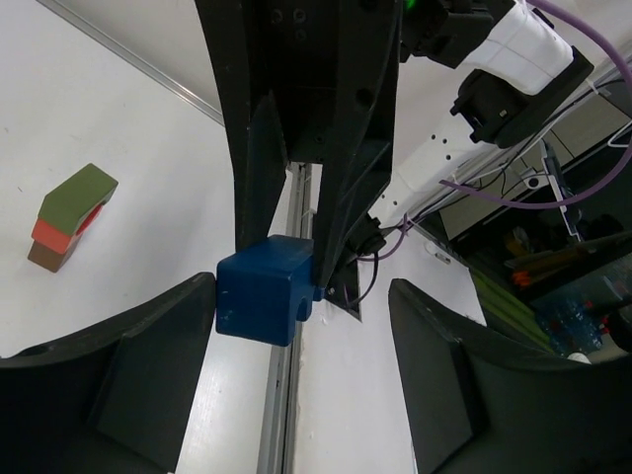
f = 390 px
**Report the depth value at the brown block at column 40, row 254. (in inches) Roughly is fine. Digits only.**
15

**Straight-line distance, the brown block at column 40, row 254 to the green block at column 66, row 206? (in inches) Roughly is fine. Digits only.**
4

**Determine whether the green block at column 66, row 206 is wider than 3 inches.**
no

